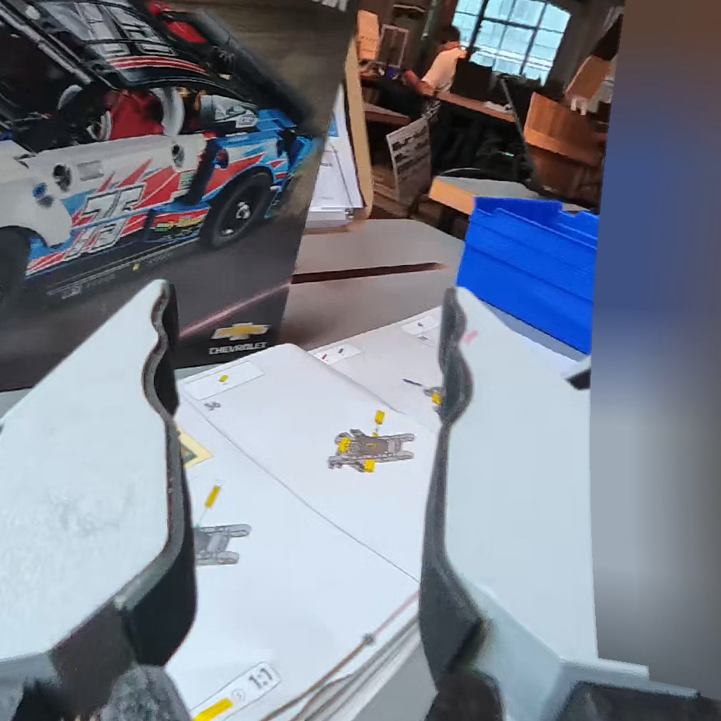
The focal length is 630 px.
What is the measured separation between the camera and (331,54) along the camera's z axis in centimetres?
35.9

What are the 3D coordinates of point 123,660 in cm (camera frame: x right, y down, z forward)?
(-2.6, 3.2, 6.7)

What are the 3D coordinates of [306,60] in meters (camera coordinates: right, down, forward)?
(-0.032, -0.172, 0.350)

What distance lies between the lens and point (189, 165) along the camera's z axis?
33.7 cm

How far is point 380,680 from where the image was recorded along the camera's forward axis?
0.802 ft

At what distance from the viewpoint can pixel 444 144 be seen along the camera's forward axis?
3982mm

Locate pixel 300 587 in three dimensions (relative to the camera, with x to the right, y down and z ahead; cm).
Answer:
(-2.7, 9.5, 26.5)

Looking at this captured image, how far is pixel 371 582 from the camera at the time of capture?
27.8 cm

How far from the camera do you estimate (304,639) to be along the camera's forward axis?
0.798ft

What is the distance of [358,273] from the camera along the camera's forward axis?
2.216ft

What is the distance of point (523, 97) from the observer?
10.292 feet

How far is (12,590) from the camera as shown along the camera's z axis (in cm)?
6.6
